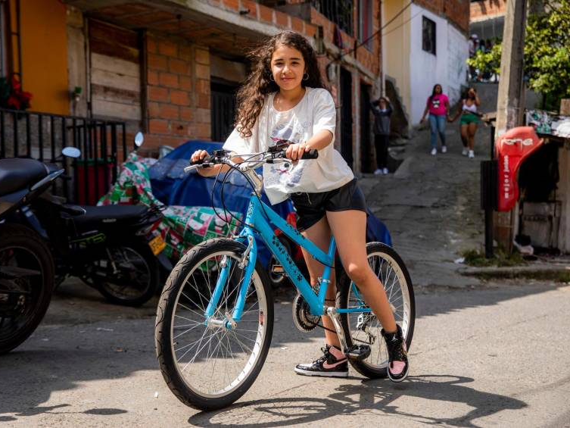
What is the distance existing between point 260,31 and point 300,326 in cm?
751

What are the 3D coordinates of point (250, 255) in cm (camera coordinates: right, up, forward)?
(-16, -20, 324)

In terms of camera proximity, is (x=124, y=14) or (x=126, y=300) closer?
(x=126, y=300)

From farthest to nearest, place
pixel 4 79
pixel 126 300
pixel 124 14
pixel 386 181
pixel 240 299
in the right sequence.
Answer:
pixel 386 181 → pixel 124 14 → pixel 4 79 → pixel 126 300 → pixel 240 299

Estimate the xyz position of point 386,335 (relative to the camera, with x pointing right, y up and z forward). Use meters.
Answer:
(0.55, -0.66, 3.74)

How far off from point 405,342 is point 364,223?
2.69ft

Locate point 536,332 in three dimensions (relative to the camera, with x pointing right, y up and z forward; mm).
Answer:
(1925, -910, 5290)

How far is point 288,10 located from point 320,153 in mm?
9400

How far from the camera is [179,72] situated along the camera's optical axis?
425 inches

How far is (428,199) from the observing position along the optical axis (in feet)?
44.2

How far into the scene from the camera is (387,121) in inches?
656

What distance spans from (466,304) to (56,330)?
3873 millimetres

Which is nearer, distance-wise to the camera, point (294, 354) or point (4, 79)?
point (294, 354)

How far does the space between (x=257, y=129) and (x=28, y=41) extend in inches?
228

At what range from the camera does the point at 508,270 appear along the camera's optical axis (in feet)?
30.7

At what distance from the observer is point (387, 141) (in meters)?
17.0

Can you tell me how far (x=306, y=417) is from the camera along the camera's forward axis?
316cm

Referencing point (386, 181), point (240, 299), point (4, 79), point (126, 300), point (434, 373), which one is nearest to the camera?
point (240, 299)

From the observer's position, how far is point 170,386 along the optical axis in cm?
293

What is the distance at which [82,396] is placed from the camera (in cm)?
343

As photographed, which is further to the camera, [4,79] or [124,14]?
[124,14]

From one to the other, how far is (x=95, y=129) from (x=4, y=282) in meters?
3.93

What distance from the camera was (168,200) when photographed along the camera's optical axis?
6.81 m
